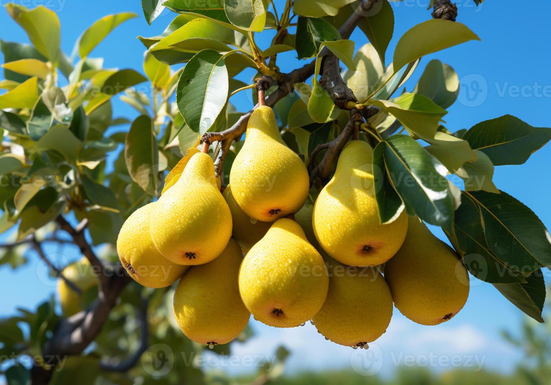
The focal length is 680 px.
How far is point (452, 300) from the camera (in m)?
0.58
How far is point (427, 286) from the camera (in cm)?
57.6
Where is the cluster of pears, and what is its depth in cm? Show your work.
Pixel: (287, 249)
Endpoints: (125, 224), (466, 276)
Size in pixels = sqrt((466 - 125)**2 + (276 - 224)**2) = 345 px
Physical size ~ 29.0 cm
Depth = focal length * physical size / size in pixels = 680 * 29.0 / 345 = 57.2 cm
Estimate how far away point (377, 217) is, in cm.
53.8
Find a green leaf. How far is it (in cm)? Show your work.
Pixel: (419, 181)
Endpoints: (392, 137), (450, 230)
Size in pixels = sqrt((450 - 392)**2 + (230 - 137)**2) = 110 px
Physical size ~ 8.7 cm
Depth = focal length * physical size / size in pixels = 680 * 8.7 / 110 = 53.8 cm
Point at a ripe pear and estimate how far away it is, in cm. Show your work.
Pixel: (355, 213)
Endpoints: (344, 147), (365, 265)
Size in pixels = sqrt((365 - 344)**2 + (265 - 147)**2) = 120 px
Physical size ~ 9.7 cm
Depth = focal length * physical size / size in pixels = 680 * 9.7 / 120 = 55.0 cm
